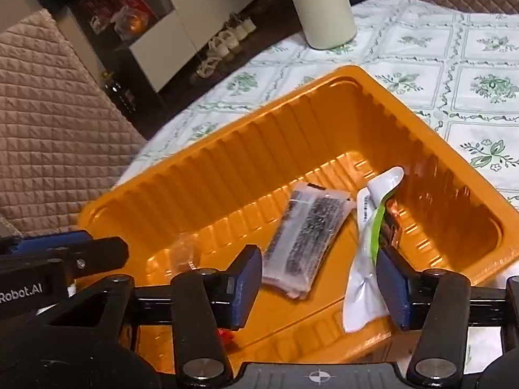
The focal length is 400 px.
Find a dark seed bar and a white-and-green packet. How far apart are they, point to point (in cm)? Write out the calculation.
Dark seed bar: pixel (310, 233), depth ≈ 26.9 cm
White-and-green packet: pixel (369, 233), depth ≈ 25.1 cm
Difference in the image plane ≈ 3.9 cm
Depth difference = 26.9 − 25.1 = 1.8 cm
Distance = √(difference in the image plane² + depth difference²) = √(3.9² + 1.8²) = 4.3 cm
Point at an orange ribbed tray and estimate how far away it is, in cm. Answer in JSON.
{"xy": [241, 158], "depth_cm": 31.9}
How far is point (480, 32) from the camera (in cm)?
42.9
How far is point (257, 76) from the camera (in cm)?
48.9
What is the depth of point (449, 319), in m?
0.07
